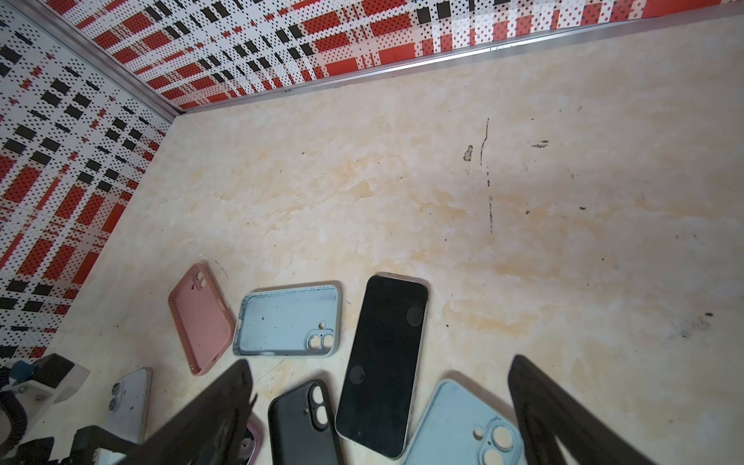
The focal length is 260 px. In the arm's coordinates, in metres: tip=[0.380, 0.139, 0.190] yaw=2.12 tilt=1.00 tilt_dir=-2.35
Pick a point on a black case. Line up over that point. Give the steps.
Black case: pixel (303, 443)
Going straight down, the gripper lands at: (442, 374)
Gap right in the image ≈ -0.144 m
Gap up in the image ≈ -0.056 m
Image right, in the arm's axes = (cos(yaw), sin(yaw)) = (cos(2.12), sin(2.12)) = (-0.522, 0.853)
Image up, in the arm's axes = (-sin(yaw), cos(yaw)) = (-0.853, -0.522)
Move = gap right × image right + gap up × image up = -0.144 × (-0.522, 0.853) + (-0.056) × (-0.853, -0.522) = (0.123, -0.094) m
Goal = tip + move = (0.380, 0.139) + (0.123, -0.094) = (0.503, 0.045) m
Distance to move = √(0.123² + (-0.094)²) = 0.155 m
Already lined up (within 0.02 m)? 0.155 ≥ 0.02, so no
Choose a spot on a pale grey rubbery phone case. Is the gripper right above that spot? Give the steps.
Pale grey rubbery phone case: pixel (288, 320)
Going straight down, the gripper lands at: (442, 374)
Gap right in the image ≈ -0.180 m
Gap up in the image ≈ 0.056 m
Image right, in the arm's axes = (cos(yaw), sin(yaw)) = (cos(2.12), sin(2.12)) = (-0.522, 0.853)
Image up, in the arm's axes = (-sin(yaw), cos(yaw)) = (-0.853, -0.522)
Move = gap right × image right + gap up × image up = -0.180 × (-0.522, 0.853) + 0.056 × (-0.853, -0.522) = (0.046, -0.183) m
Goal = tip + move = (0.380, 0.139) + (0.046, -0.183) = (0.426, -0.044) m
Distance to move = √(0.046² + (-0.183)²) = 0.189 m
Lined up (within 0.02 m)? 0.189 ≥ 0.02, so no
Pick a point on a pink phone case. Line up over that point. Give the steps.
Pink phone case: pixel (205, 325)
Going straight down, the gripper lands at: (442, 374)
Gap right in the image ≈ -0.323 m
Gap up in the image ≈ 0.060 m
Image right, in the arm's axes = (cos(yaw), sin(yaw)) = (cos(2.12), sin(2.12)) = (-0.522, 0.853)
Image up, in the arm's axes = (-sin(yaw), cos(yaw)) = (-0.853, -0.522)
Move = gap right × image right + gap up × image up = -0.323 × (-0.522, 0.853) + 0.060 × (-0.853, -0.522) = (0.117, -0.307) m
Goal = tip + move = (0.380, 0.139) + (0.117, -0.307) = (0.497, -0.168) m
Distance to move = √(0.117² + (-0.307)²) = 0.329 m
Already lined up (within 0.02 m)? 0.329 ≥ 0.02, so no
